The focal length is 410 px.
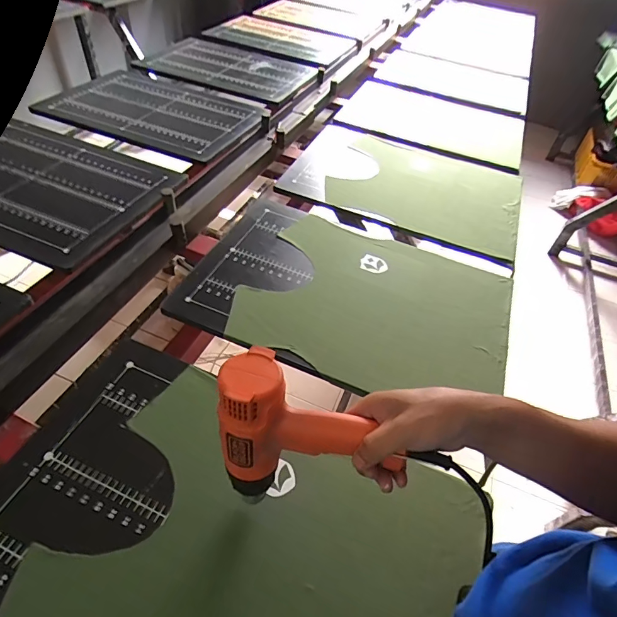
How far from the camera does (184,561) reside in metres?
0.47

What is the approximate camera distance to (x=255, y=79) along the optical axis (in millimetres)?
1599

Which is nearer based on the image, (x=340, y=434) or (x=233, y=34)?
(x=340, y=434)

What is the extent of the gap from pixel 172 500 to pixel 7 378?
322mm

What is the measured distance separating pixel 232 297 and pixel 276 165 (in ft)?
2.40

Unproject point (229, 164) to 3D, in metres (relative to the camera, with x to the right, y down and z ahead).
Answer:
(-0.220, -0.400, 1.130)

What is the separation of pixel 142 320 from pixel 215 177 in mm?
920

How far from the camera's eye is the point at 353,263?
2.829 ft

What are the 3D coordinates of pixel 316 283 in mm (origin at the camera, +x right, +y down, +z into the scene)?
(17, -51, 808)

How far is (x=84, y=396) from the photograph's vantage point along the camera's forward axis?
1.958ft

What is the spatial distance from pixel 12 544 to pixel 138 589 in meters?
0.16

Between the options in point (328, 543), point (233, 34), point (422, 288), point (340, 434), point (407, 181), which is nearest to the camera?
point (340, 434)

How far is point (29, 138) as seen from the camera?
110.4 centimetres

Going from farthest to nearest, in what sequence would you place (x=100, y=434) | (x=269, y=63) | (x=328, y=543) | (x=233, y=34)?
(x=233, y=34) > (x=269, y=63) > (x=100, y=434) > (x=328, y=543)

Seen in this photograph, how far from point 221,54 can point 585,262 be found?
230.7 centimetres

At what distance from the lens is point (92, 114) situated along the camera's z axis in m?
1.26

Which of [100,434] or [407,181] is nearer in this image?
[100,434]

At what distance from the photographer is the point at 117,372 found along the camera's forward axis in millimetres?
630

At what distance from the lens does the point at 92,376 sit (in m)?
0.62

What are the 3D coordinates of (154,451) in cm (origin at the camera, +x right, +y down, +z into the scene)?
(-21.0, 19.5, 55.5)

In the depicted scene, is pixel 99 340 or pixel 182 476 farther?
pixel 99 340

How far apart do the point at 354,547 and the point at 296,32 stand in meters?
2.25

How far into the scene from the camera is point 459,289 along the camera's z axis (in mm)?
838
